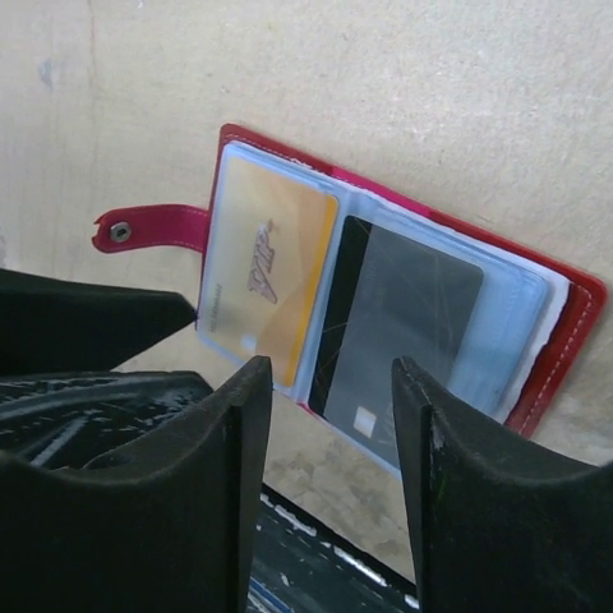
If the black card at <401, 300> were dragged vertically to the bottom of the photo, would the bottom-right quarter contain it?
Yes
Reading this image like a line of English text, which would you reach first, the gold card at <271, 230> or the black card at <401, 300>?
The gold card
